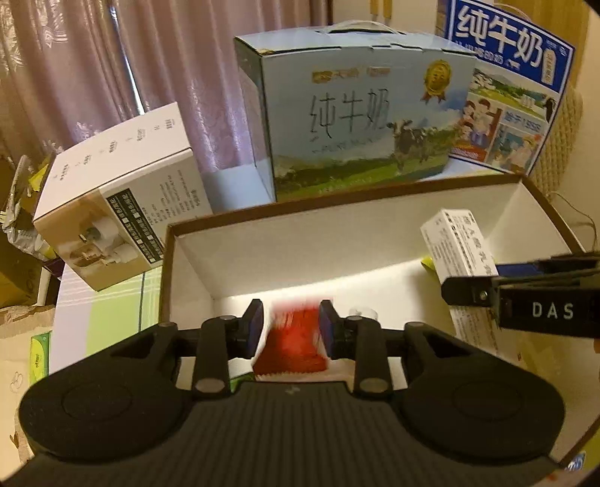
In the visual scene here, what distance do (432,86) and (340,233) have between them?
20.9 cm

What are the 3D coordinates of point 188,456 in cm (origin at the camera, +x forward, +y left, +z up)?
(3.7, 1.9, -4.0)

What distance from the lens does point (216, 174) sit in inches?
15.81

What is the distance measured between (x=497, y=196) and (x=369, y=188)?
159 mm

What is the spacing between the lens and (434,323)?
24.7 cm

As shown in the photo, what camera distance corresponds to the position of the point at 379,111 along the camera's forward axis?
0.26m

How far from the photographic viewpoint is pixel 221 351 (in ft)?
0.25

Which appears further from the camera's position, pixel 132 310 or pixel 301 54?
pixel 132 310

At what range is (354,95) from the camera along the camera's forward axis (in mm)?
240

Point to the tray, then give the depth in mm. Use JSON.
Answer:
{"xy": [338, 210], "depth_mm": 209}

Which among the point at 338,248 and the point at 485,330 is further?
the point at 338,248

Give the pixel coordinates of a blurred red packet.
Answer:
(290, 351)

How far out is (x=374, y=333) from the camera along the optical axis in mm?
88

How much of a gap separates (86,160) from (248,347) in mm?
272

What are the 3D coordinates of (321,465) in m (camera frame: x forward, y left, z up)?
(0.037, -0.005, -0.041)

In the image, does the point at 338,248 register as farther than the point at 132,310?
No

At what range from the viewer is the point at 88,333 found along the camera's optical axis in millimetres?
249

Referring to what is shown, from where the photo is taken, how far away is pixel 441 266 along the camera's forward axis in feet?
0.57

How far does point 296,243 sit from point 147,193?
144 mm
